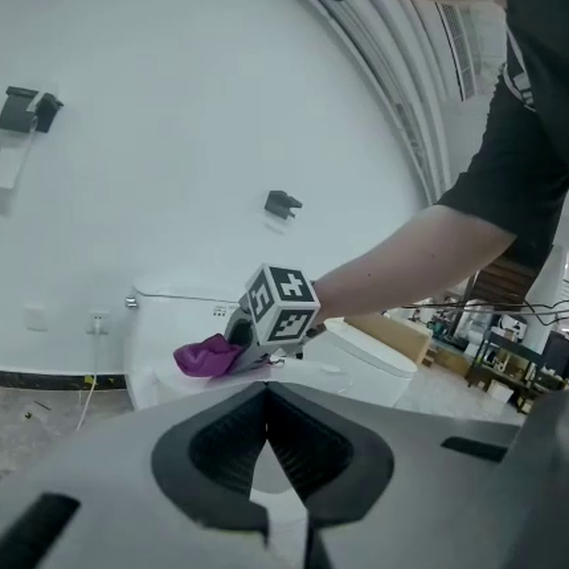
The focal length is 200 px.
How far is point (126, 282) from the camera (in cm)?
69.9
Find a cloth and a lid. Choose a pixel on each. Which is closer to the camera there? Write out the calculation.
Cloth: at (208, 359), depth ≈ 28.8 cm
Lid: at (347, 338), depth ≈ 110.7 cm
Compare the depths: 28.8 < 110.7
Closer to the camera: cloth
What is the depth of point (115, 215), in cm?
60.5
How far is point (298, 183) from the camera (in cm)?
106.7
